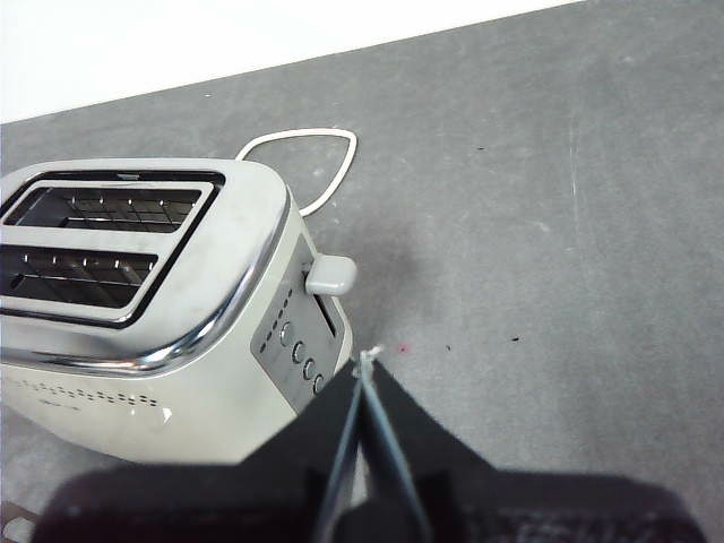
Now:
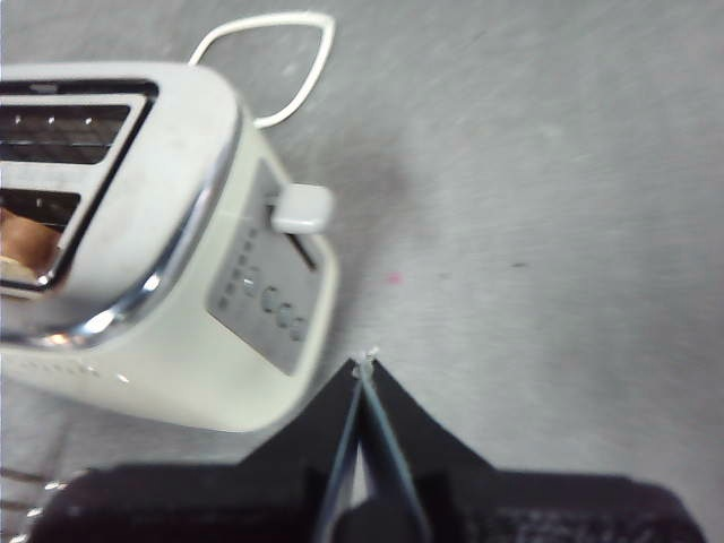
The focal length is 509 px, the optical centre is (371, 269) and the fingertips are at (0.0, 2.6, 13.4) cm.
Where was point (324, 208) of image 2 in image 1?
[349, 275]
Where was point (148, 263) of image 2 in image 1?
[213, 306]
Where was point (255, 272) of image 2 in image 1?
[289, 326]
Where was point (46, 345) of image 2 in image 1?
[116, 370]
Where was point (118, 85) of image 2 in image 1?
[191, 175]
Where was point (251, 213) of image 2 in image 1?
[290, 277]
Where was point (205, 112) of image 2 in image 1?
[261, 196]
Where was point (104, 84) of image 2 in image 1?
[180, 174]
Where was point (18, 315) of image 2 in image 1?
[97, 345]
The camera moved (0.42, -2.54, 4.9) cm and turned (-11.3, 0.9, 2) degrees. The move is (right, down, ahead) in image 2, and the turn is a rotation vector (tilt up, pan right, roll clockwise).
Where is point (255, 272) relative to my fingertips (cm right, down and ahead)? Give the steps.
Match in image 1: (289, 326)
Lens distortion: small
Corrected for the turn = (289, 326) rotated by (11.3, -0.9, -2) degrees = (281, 228)
Parallax in y = 228 − 272 = -44 px
Pixels from centre = 228 − 269 = -41 px
Depth = (focal length × move down − pixels from centre × move ahead) / parallax = (509 × (-2.54) − (-41) × 4.9) / (-44) = (-1292.86 − (-200.9)) / (-44) = -1091.96 / (-44) = 24.8 cm
Right of the camera = (x − centre x) × depth / focal length = (255 − 371) × 24.8 / 509 = -5.7 cm
Down from the camera = (y − centre y) × depth / focal length = (272 − 269) × 24.8 / 509 = 0.1 cm
From the fingertips = (right, down, depth) − fingertips = (-5.7, 0.1, 24.8) − (0.0, 2.6, 13.4) = (-5.7, -2.5, 11.4) cm
Between the fingers? no
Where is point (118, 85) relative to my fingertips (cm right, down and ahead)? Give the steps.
Match in image 1: (191, 175)
Lens distortion: small
Corrected for the turn = (191, 175) rotated by (11.3, -0.9, -2) degrees = (166, 72)
Parallax in x = 166 − 118 = 48 px
Pixels from centre = 166 − 371 = -205 px
Depth = (focal length × move right − pixels from centre × move ahead) / parallax = (509 × 0.42 − (-205) × 4.9) / 48 = (213.78 − (-1004.5)) / 48 = 1218.28 / 48 = 25.4 cm
Right of the camera = (x − centre x) × depth / focal length = (118 − 371) × 25.4 / 509 = -12.6 cm
Down from the camera = (y − centre y) × depth / focal length = (85 − 269) × 25.4 / 509 = -9.2 cm
From the fingertips = (right, down, depth) − fingertips = (-12.6, -9.2, 25.4) − (0.0, 2.6, 13.4) = (-12.6, -11.8, 12.0) cm
Between the fingers? no
